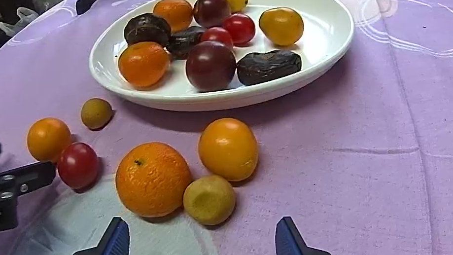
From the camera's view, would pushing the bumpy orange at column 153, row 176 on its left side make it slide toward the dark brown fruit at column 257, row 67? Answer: yes
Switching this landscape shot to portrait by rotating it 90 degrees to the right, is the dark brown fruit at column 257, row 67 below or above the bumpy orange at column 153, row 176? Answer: below
